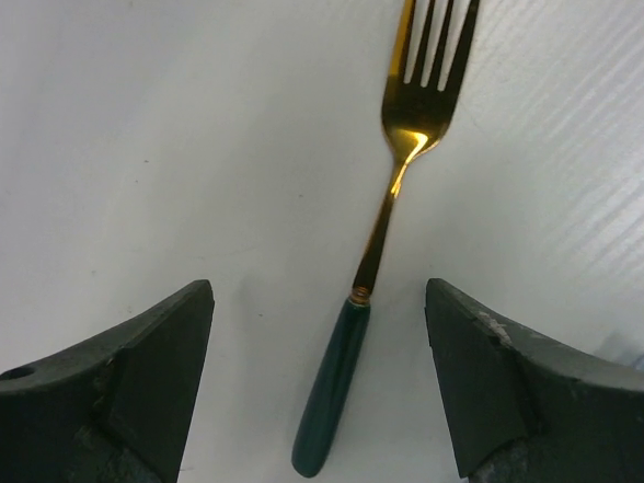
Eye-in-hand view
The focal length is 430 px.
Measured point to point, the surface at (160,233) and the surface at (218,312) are 42 mm apart.
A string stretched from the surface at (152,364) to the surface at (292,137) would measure 92 mm.
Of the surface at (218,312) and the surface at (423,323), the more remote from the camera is the surface at (218,312).
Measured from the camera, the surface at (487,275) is 142 mm away.
